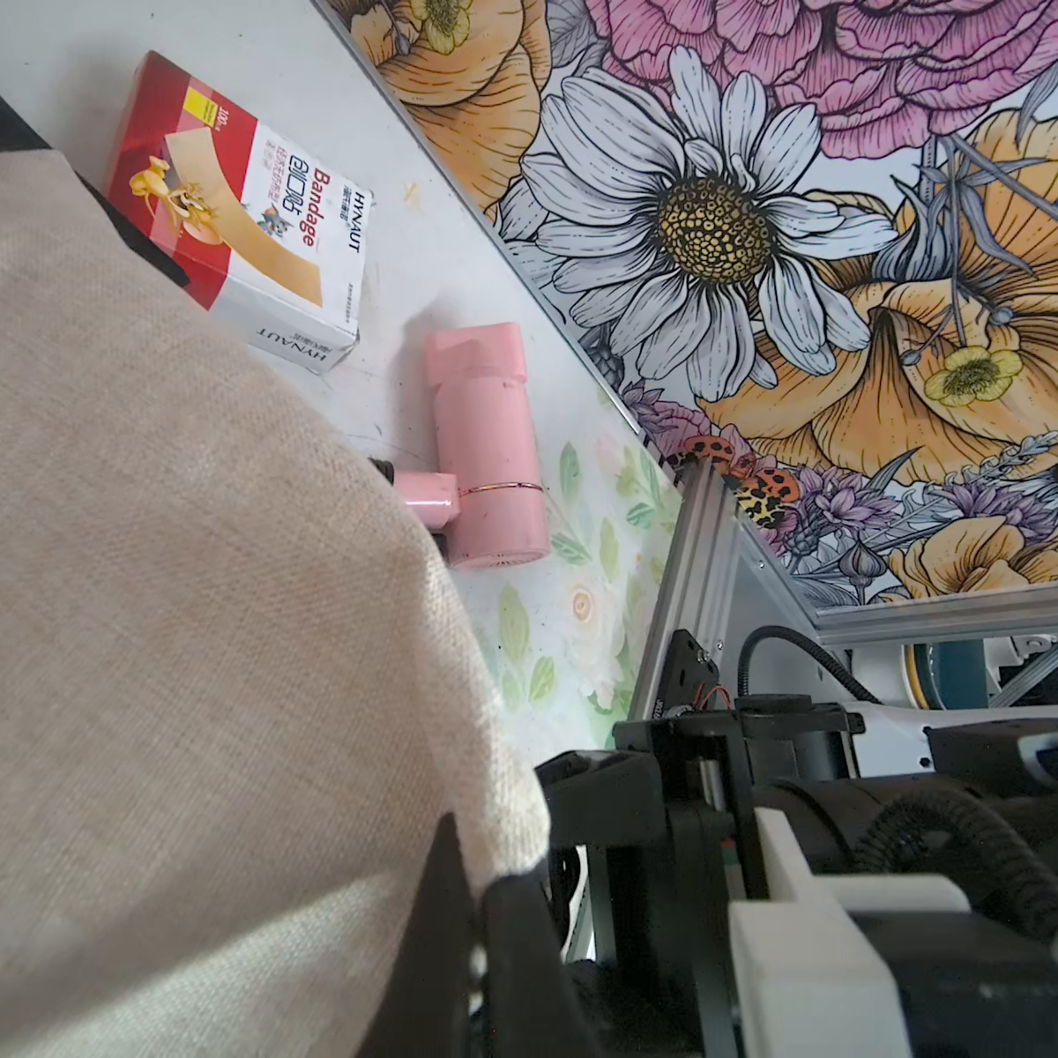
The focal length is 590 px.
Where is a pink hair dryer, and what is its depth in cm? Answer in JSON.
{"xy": [480, 504], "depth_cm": 36.8}
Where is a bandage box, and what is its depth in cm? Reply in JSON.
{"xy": [234, 200], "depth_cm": 31.6}
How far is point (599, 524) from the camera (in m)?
0.53
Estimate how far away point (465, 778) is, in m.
0.09
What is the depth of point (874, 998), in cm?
9.2
